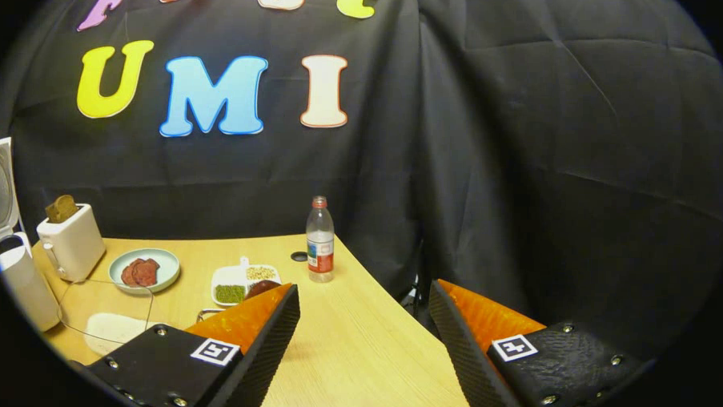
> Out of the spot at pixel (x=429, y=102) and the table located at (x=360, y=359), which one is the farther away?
spot at pixel (x=429, y=102)
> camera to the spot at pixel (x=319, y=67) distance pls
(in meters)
0.777
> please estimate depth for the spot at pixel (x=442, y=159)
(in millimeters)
767
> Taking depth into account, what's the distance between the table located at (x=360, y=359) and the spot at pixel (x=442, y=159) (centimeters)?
65.8
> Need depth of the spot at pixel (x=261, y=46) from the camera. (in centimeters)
68.1
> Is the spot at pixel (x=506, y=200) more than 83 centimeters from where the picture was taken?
No
